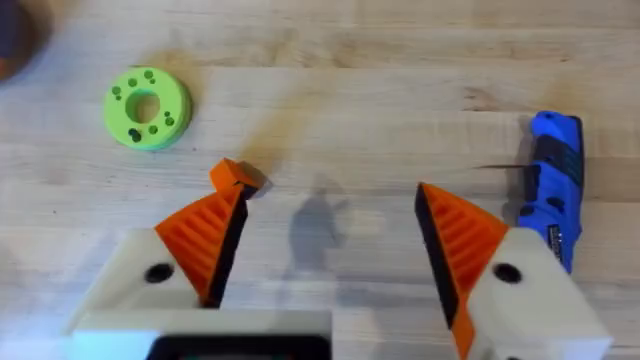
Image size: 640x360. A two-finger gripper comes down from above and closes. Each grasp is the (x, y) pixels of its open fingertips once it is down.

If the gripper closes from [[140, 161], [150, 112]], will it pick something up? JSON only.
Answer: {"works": true}

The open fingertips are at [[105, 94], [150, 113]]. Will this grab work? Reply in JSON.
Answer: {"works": true}

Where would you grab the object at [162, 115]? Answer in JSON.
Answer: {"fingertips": [[152, 110], [177, 69]]}

